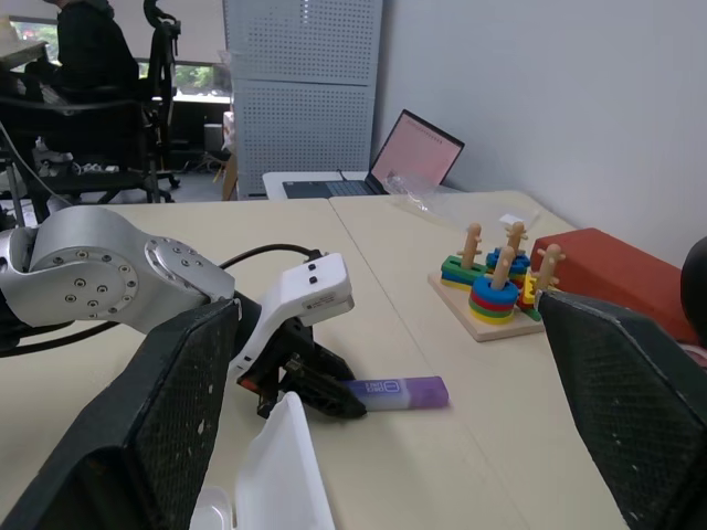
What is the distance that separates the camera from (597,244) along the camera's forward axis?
574mm

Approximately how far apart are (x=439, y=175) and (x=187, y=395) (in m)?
1.004

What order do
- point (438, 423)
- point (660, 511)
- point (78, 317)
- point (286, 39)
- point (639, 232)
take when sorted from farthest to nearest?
point (286, 39) > point (639, 232) > point (438, 423) > point (78, 317) > point (660, 511)

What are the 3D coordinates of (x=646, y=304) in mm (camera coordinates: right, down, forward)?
(318, 41, 458)

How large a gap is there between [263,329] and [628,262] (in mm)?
474

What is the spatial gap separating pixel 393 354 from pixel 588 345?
13.81 inches

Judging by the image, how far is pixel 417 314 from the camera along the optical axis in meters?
0.490

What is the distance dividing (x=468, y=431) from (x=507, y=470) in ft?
0.134

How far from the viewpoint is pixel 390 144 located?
1.228m

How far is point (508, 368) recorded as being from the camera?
1.391 ft

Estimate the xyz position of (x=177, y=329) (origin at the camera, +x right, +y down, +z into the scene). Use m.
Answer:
(-0.031, 0.012, 0.078)

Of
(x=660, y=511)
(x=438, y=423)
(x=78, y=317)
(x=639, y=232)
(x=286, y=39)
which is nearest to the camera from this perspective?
(x=660, y=511)

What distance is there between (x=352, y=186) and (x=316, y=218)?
61.2 cm

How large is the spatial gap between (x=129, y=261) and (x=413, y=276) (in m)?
0.378

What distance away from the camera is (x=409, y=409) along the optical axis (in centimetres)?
36.6

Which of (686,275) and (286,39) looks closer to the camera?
(686,275)

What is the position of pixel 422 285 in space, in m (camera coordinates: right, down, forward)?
(0.093, 0.025, 0.545)

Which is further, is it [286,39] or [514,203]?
[286,39]

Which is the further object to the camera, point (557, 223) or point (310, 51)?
point (310, 51)

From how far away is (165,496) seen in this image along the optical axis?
6.4cm

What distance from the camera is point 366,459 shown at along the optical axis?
1.050 feet

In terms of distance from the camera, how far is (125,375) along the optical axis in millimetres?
67

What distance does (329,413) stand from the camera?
33.9cm
